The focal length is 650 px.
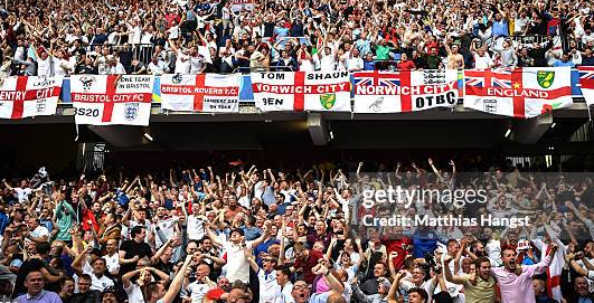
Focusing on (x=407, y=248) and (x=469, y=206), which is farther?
(x=469, y=206)

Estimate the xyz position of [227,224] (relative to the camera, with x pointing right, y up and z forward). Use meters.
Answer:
(-1.27, -1.33, 11.95)

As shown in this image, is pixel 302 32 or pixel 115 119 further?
pixel 302 32

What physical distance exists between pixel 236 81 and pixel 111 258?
7.58 metres

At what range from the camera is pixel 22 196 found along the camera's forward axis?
1545 cm

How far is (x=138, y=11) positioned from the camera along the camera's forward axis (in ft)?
66.8

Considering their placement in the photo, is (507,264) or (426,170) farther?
(426,170)

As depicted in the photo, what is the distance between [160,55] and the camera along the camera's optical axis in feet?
55.7

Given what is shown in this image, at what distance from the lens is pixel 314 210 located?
12.5 meters

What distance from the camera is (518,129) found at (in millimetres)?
17946

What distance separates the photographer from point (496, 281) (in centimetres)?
835

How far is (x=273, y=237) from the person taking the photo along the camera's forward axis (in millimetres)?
10466

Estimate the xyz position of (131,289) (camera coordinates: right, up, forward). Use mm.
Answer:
(-1923, -1598, 7566)

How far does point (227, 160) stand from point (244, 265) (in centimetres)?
1158

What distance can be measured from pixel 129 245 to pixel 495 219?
287 inches

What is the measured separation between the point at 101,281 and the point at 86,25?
44.3 ft

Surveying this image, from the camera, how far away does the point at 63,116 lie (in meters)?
16.7

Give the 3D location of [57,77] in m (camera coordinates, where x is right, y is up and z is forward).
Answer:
(-5.96, 1.84, 16.17)

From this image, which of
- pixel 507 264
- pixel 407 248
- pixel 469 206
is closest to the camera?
pixel 507 264

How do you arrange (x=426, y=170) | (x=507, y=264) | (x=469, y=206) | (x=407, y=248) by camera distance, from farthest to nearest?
(x=426, y=170), (x=469, y=206), (x=407, y=248), (x=507, y=264)

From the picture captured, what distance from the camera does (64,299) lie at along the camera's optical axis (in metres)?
7.66

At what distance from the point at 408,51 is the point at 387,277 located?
9.01 meters

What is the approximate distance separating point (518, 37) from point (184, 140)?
34.7ft
